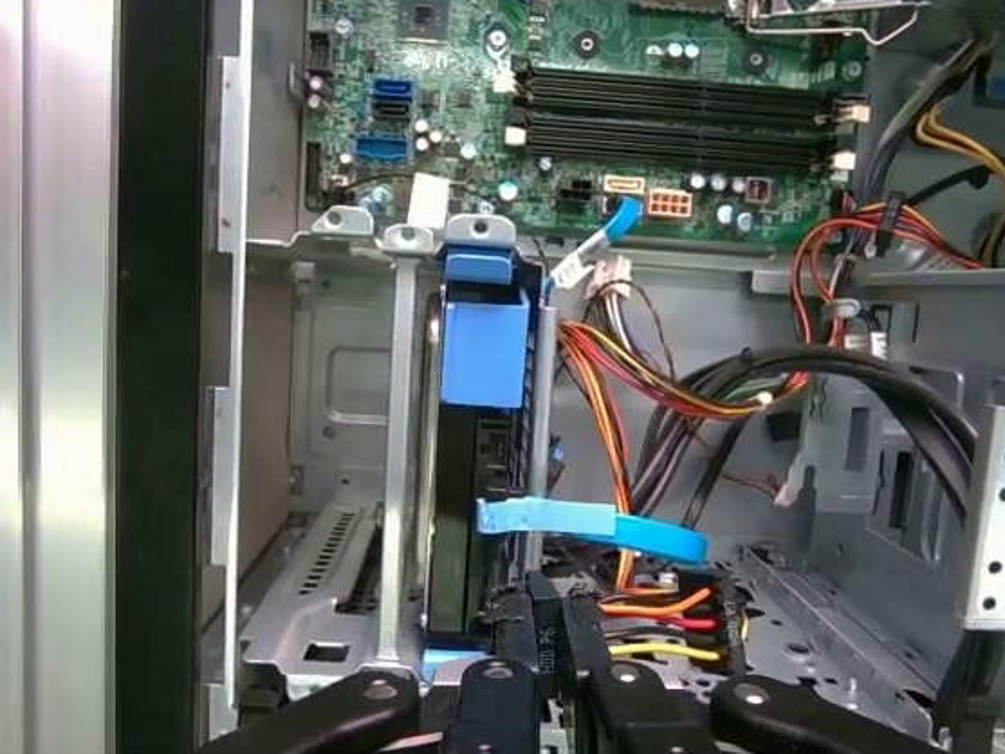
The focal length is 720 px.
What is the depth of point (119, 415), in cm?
16.3
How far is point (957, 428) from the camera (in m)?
0.226
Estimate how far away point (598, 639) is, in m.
0.127
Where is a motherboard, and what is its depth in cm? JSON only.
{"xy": [560, 69], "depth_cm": 30.6}
